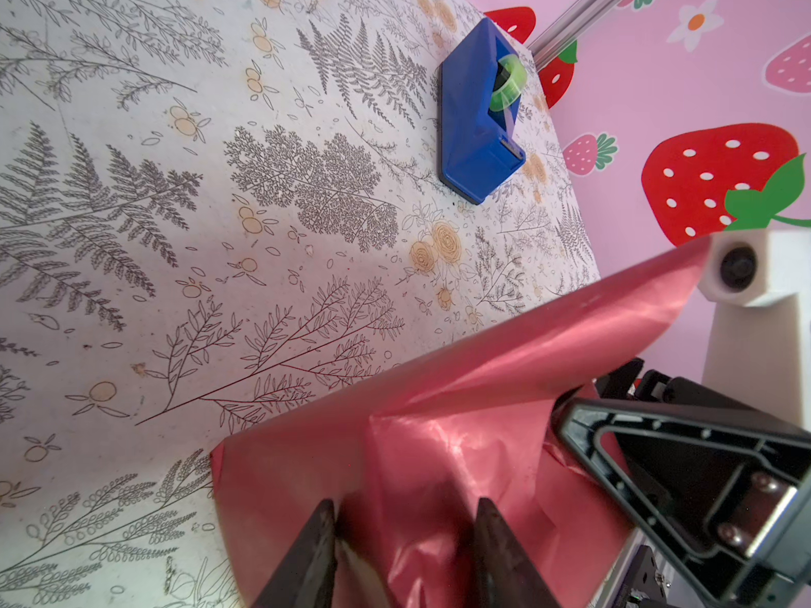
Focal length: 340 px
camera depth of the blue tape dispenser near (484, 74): 0.327 m
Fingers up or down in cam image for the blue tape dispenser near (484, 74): up
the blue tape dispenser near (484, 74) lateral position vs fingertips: 0.079 m right
